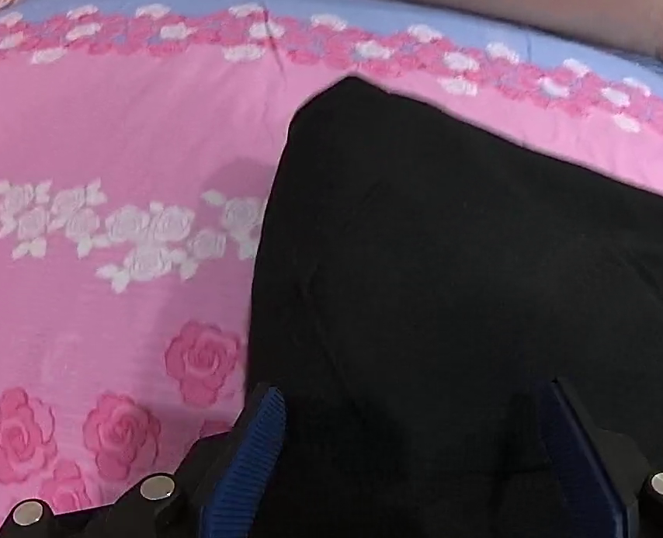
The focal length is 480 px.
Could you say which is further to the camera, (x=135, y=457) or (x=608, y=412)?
(x=135, y=457)

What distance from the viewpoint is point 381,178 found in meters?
0.189

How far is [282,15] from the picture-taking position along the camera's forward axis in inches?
18.13

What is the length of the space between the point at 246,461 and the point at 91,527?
3.5 centimetres

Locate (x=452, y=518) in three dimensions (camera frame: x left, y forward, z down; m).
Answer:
(-0.031, 0.118, 0.070)

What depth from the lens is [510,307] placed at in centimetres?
15.4

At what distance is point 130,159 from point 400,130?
0.575 feet

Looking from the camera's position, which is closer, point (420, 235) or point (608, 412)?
point (608, 412)

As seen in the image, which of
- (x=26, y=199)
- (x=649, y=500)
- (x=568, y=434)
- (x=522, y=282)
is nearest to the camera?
(x=649, y=500)

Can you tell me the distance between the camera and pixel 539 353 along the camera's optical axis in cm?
14.5

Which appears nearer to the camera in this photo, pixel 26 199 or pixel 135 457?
pixel 135 457

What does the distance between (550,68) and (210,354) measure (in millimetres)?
489

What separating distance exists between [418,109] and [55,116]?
26.7 centimetres

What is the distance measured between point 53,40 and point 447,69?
40.5cm

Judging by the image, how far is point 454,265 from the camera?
16.4 cm

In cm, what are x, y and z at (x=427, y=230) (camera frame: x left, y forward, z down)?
(-3.5, 17.4, -1.4)

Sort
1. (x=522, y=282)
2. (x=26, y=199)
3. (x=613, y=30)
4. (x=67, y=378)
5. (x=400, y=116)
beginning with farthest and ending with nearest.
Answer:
(x=613, y=30) → (x=26, y=199) → (x=400, y=116) → (x=67, y=378) → (x=522, y=282)

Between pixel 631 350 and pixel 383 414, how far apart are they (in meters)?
0.095

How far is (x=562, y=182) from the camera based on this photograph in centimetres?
20.6

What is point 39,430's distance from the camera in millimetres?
168

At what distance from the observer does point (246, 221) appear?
0.258 meters

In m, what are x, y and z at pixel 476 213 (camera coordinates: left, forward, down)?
(-0.056, 0.182, -0.022)

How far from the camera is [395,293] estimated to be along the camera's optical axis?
0.519 feet
